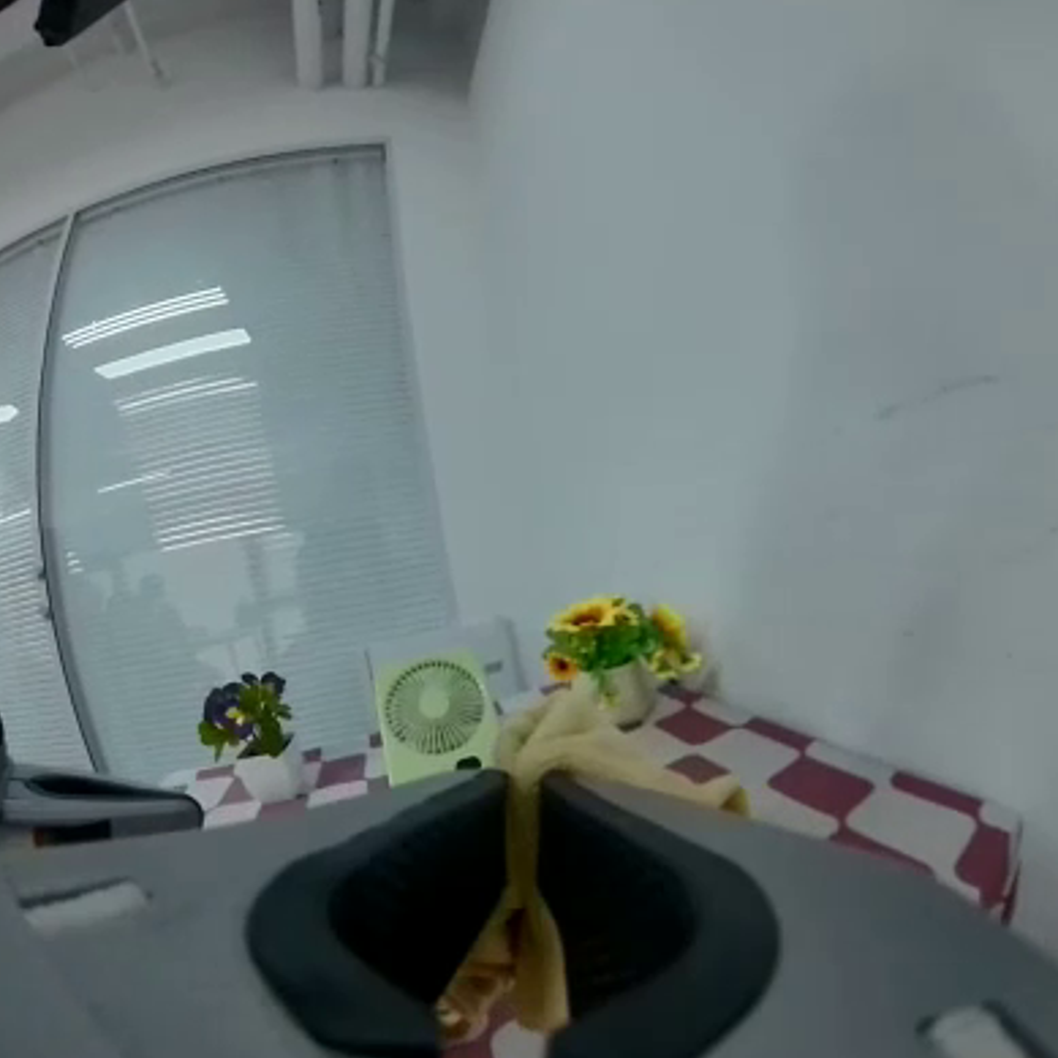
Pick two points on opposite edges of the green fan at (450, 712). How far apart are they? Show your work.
Real span ≈ 12.7 cm
Edge pixels: (383, 727), (492, 703)
Span in the image = √((492 - 383)² + (727 - 703)²) = 112 px
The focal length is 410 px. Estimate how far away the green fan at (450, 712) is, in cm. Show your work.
Distance from the camera = focal length × real span / span in the image = 410 × 12.7 / 112 = 46.5 cm
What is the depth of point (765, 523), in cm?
39.0
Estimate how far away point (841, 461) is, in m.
0.295
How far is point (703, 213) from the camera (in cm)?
34.9
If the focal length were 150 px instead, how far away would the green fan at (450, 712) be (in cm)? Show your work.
Distance from the camera = focal length × real span / span in the image = 150 × 12.7 / 112 = 17.0 cm
